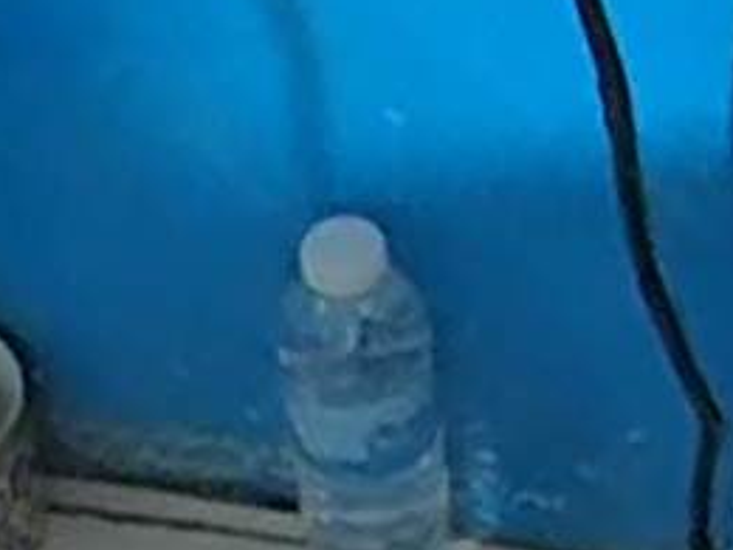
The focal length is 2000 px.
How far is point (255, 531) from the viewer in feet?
2.93

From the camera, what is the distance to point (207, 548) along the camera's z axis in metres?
0.87

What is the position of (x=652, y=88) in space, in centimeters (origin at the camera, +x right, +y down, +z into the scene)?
(9.7, -6.3, 67.9)

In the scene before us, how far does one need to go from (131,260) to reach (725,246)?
24.5 centimetres

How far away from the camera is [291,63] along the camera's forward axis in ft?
2.36

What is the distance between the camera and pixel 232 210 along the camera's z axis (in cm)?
78.5

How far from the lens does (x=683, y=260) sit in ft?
2.41

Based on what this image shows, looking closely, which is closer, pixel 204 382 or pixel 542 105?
pixel 542 105

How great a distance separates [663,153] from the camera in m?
0.70

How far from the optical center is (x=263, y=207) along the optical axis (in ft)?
2.56

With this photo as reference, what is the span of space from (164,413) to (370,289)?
17.2 cm

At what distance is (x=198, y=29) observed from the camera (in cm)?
72.1

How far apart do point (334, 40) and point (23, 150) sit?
148 millimetres

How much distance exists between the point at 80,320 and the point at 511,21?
265 mm

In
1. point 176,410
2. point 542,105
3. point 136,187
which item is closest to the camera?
point 542,105

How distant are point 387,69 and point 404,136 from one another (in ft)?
0.11

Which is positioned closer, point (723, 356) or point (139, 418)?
point (723, 356)

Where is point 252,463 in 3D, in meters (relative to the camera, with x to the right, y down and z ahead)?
(-0.051, 0.084, 0.894)

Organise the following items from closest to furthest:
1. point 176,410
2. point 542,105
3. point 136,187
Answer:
1. point 542,105
2. point 136,187
3. point 176,410

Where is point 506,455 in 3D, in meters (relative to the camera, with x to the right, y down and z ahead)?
(0.058, 0.076, 0.835)

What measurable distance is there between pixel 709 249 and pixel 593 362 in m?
0.08

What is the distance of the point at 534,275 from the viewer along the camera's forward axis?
2.487ft

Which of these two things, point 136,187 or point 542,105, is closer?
point 542,105
